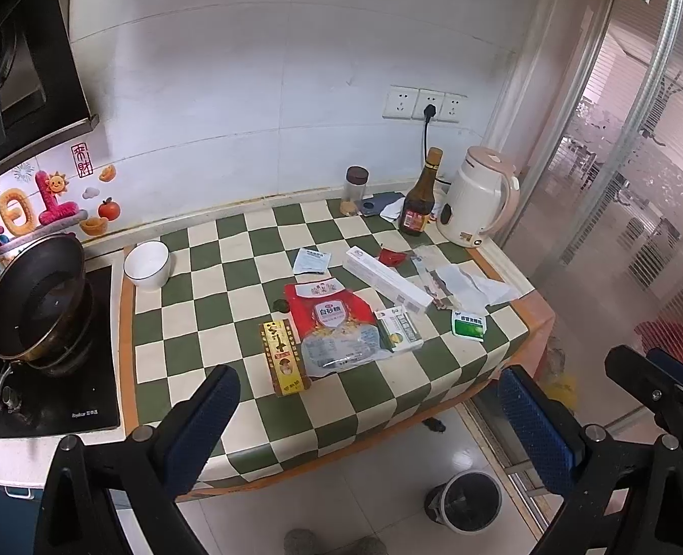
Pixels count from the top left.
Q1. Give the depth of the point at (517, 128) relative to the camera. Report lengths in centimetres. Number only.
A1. 74.1

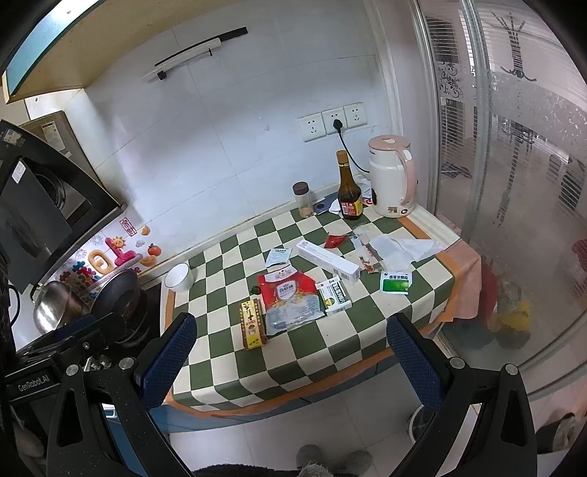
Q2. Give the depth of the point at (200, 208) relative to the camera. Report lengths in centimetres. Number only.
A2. 80.9

